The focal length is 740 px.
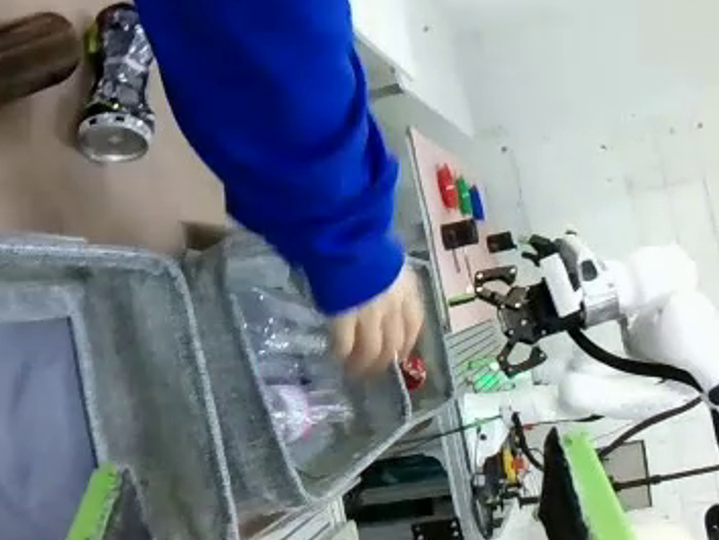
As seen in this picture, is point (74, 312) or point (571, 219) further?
point (571, 219)

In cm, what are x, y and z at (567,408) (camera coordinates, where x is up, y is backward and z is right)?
(-41.1, -212.5, 62.3)

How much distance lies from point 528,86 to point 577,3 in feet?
1.677

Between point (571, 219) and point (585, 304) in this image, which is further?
point (571, 219)

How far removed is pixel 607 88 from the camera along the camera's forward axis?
3508 mm

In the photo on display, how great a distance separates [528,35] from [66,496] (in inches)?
142.87

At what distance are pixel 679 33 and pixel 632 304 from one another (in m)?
3.024

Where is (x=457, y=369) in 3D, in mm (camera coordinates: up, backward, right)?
(-289, -2123, 286)

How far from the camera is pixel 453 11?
3481mm

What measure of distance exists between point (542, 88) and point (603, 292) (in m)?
2.899

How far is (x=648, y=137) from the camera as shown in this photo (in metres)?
3.446

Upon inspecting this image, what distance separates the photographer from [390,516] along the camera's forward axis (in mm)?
2183

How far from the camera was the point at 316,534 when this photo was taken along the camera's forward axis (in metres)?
1.066

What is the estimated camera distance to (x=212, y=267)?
54.1 cm

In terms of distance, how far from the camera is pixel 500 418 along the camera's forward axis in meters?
2.148

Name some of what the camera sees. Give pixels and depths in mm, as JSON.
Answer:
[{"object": "black can", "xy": [119, 82], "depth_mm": 532}]

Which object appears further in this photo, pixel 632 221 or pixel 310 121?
pixel 632 221

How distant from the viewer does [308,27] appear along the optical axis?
366mm
